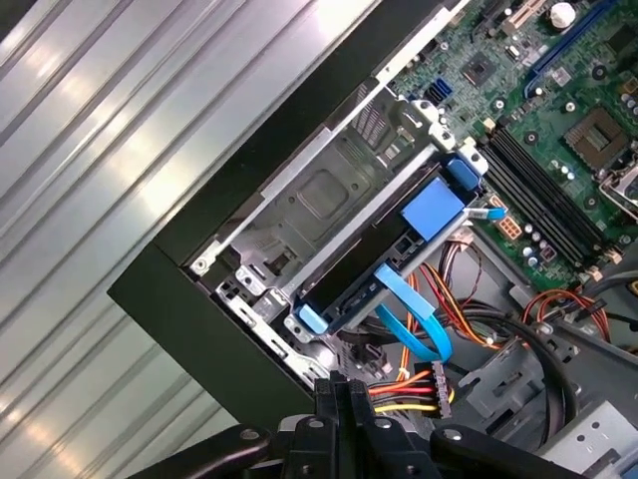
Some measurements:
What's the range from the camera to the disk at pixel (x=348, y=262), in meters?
~0.205 metres
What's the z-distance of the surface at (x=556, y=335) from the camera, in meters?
~0.320 metres
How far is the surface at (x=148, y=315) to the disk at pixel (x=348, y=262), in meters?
~0.102 metres
